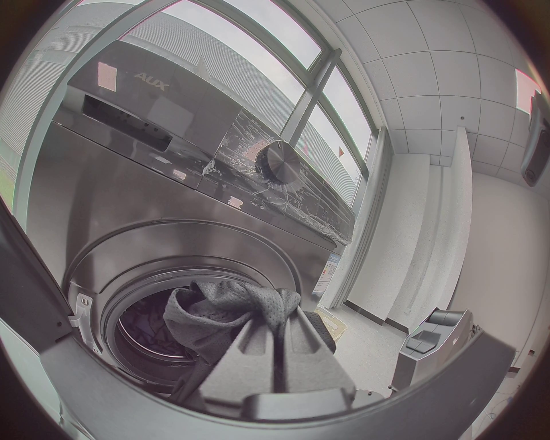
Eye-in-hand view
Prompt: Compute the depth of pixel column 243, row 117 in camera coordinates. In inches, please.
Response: approximately 6.2in

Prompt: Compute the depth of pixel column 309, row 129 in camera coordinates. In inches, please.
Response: approximately 45.8in

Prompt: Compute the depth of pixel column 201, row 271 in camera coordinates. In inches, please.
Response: approximately 6.8in

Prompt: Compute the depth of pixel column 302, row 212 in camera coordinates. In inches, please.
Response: approximately 9.1in

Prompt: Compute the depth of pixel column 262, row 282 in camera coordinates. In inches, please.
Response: approximately 9.4in

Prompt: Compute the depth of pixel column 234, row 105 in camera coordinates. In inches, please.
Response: approximately 5.9in

